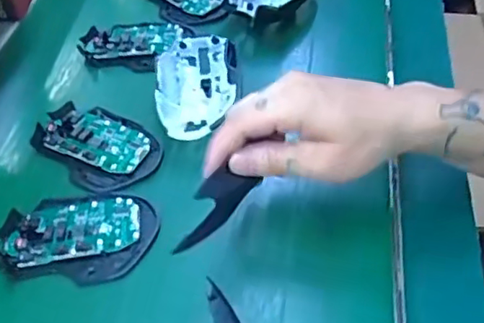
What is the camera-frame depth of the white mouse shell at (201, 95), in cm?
50.1
